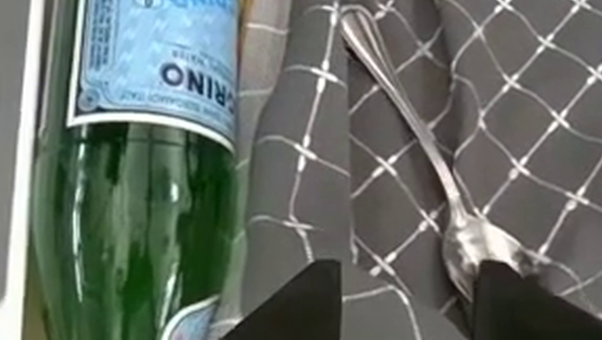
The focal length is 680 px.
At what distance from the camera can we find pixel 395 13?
0.346 meters

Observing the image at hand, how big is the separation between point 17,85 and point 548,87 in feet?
0.837

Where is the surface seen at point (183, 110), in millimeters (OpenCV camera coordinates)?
(-43, -22, 254)

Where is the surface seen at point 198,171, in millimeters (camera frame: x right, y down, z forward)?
(-38, 0, 254)

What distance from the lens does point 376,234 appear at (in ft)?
0.947

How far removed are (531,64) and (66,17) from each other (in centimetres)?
22.2

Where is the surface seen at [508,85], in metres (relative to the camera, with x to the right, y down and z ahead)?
(0.103, -0.042, 0.334)

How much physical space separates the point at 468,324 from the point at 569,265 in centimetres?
6.2

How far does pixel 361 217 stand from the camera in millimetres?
290

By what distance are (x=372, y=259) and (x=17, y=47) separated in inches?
7.65

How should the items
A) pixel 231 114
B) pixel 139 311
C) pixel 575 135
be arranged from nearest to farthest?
pixel 139 311 < pixel 231 114 < pixel 575 135

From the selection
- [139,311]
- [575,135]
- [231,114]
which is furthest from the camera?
[575,135]

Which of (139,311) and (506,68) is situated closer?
(139,311)

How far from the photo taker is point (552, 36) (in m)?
0.351

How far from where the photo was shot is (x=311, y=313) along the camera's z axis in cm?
8.2

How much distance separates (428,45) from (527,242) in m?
0.111

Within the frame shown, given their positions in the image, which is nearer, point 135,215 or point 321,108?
point 135,215

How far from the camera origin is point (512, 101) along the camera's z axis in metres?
0.330

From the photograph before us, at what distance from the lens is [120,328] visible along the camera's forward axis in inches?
9.25

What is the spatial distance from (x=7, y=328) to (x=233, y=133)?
0.110 metres

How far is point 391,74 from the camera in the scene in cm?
33.2

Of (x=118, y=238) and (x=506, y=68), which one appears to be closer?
(x=118, y=238)

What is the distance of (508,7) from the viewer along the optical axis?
356mm
